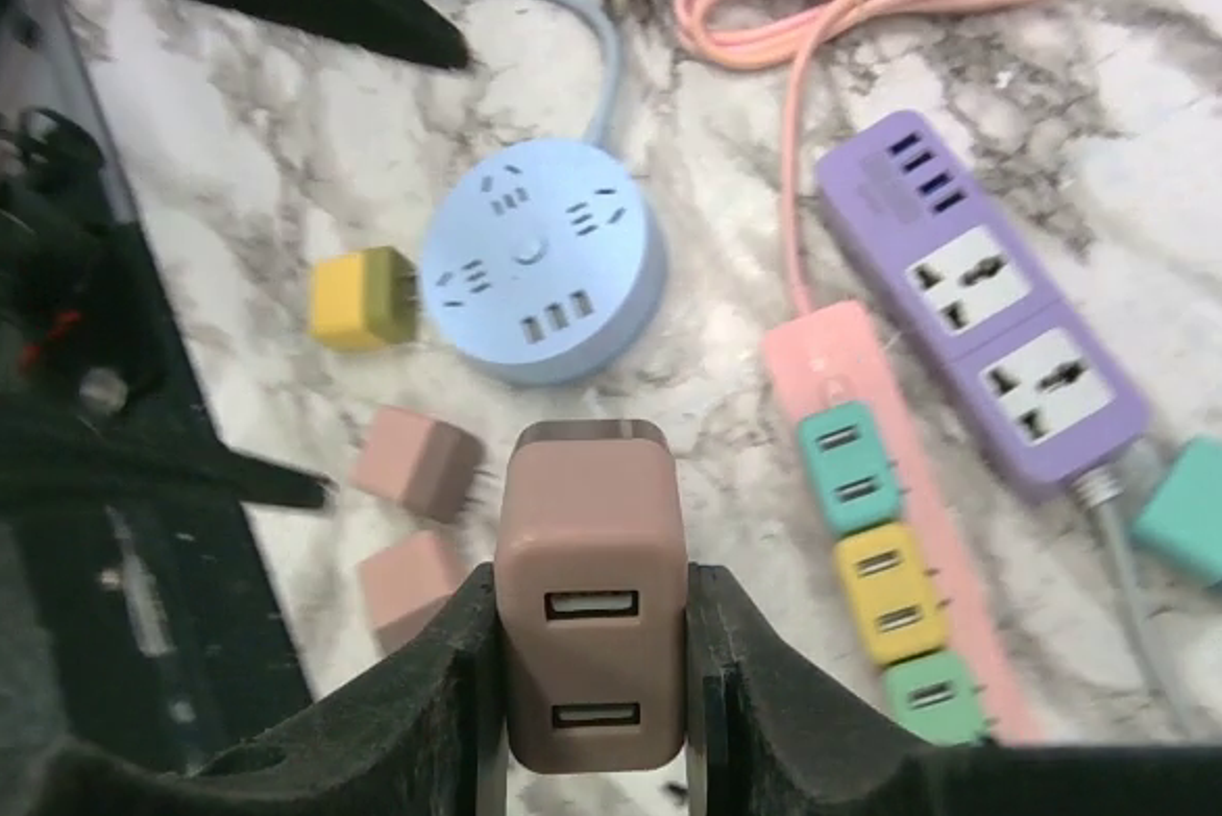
To find the pink strip at [820, 349] in the image after spotting the purple power strip at [1012, 349], should I look left or right?
Answer:
left
To push the purple power strip at [1012, 349] toward the pink strip at [820, 349], should I put my hand on the right or left side of the purple power strip at [1012, 349], as seen from the camera?
Answer:
right
